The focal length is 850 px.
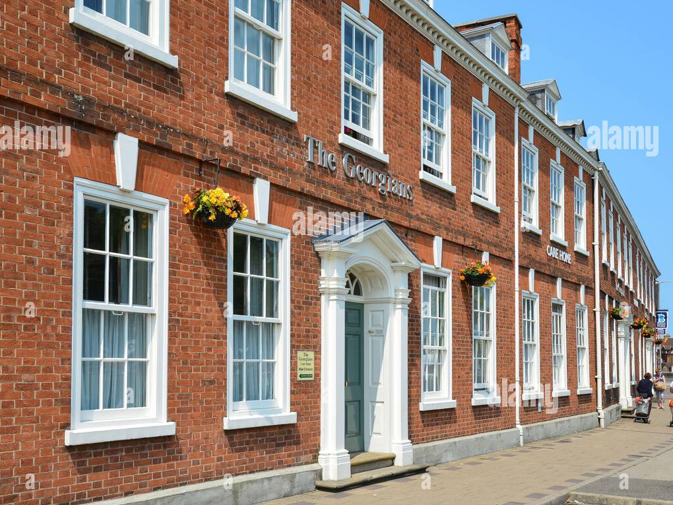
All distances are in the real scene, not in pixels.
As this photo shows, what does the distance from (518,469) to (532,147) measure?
9366 millimetres

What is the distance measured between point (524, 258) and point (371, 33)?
8.28 m

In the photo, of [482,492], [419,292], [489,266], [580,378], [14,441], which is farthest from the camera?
[580,378]

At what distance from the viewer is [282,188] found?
11.2 m

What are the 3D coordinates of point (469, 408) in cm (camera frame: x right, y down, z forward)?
(256, 302, 1633)

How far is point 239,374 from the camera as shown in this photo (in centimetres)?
1027

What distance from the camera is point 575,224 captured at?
25.4 m

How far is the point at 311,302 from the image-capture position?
11643 millimetres

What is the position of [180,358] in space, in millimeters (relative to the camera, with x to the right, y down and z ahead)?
(-1703, 1152, 9214)

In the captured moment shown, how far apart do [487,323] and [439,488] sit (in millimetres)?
6302

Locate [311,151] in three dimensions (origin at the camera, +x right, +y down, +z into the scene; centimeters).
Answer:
(-35, -141, 1180)

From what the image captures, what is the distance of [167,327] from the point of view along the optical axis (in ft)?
29.7

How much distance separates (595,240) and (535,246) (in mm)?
6841

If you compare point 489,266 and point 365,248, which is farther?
point 489,266

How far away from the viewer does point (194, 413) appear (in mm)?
9346

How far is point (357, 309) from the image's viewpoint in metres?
13.6

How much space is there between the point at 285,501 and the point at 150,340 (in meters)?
2.90

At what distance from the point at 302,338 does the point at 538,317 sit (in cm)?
1089

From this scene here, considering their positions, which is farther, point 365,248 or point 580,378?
point 580,378

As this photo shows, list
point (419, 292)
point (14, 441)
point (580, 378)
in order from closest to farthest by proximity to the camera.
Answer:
point (14, 441) → point (419, 292) → point (580, 378)

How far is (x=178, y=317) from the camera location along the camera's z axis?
9.22m

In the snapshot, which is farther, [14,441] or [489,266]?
[489,266]

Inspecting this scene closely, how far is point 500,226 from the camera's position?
18680 millimetres
